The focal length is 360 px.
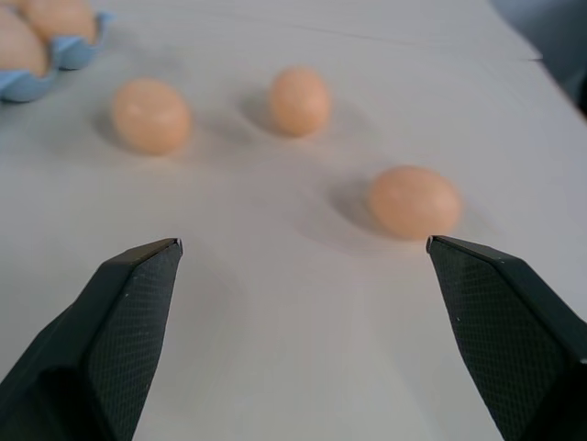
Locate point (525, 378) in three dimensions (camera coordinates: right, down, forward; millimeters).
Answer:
(42, 28, 64)

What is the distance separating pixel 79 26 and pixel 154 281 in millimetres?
237

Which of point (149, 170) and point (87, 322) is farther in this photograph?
point (149, 170)

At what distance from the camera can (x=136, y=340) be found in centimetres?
7.1

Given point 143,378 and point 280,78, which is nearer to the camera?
point 143,378

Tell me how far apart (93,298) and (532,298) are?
80 mm

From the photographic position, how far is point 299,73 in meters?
0.232

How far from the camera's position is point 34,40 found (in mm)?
223

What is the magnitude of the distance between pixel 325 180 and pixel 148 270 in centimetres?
16.6

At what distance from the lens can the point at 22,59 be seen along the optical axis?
0.695 ft

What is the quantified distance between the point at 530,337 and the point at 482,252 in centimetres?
2.3

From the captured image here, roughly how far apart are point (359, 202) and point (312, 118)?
0.215 feet

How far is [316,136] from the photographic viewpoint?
0.850 ft

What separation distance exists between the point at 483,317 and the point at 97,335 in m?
0.075

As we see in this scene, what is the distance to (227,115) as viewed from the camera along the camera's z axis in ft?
0.854

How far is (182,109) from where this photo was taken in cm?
20.9

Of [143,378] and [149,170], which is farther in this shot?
[149,170]

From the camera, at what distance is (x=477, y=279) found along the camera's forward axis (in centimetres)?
7.9

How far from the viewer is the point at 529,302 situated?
64 mm

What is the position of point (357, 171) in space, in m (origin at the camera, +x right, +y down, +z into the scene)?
(0.046, -0.032, 0.241)

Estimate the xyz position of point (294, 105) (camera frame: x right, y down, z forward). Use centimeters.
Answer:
(0.4, -7.3, 23.1)
